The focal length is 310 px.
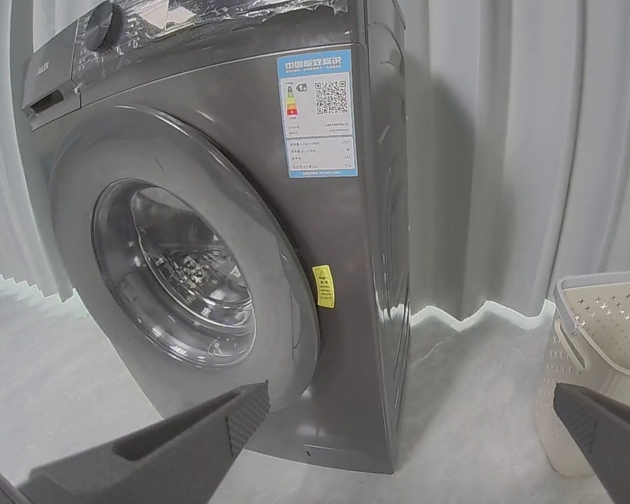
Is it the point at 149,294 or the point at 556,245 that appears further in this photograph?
the point at 556,245

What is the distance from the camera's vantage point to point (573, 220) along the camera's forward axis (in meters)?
0.671

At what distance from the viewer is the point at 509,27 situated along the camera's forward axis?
53.9 centimetres

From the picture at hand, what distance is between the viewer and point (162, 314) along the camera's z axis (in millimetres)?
564

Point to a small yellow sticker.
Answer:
[324, 285]

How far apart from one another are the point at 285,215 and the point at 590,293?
581mm

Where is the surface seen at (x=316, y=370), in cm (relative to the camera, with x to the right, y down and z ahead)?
(-0.3, 16.2, 41.8)

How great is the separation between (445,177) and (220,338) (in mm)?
649

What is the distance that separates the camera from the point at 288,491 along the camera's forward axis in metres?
0.567

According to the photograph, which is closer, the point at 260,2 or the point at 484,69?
the point at 260,2

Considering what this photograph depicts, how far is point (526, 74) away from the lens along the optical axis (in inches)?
22.46

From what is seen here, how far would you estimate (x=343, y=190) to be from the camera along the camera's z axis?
0.277m

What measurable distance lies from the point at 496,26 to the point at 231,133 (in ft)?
2.288

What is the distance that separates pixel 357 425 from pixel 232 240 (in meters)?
0.344

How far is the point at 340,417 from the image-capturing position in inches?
18.19

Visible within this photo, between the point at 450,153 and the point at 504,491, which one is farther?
the point at 450,153

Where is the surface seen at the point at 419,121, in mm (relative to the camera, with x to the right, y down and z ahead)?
(253, -334, 704)

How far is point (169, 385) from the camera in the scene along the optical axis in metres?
0.622
